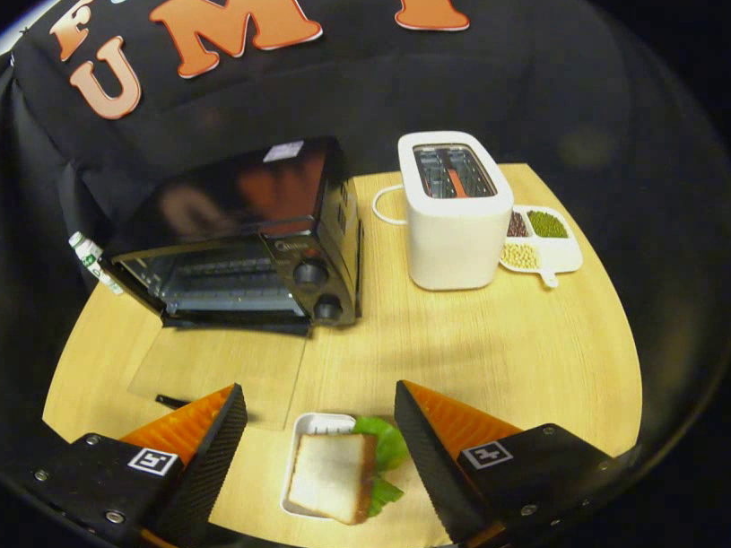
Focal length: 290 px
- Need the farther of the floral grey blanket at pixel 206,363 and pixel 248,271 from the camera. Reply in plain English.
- This image doesn't seem to have a floral grey blanket in it.
- Give the pixel coordinates of any tray.
- 315,423
- Farther one, pixel 172,371 or pixel 430,407? Reply in plain English.
- That would be pixel 172,371.
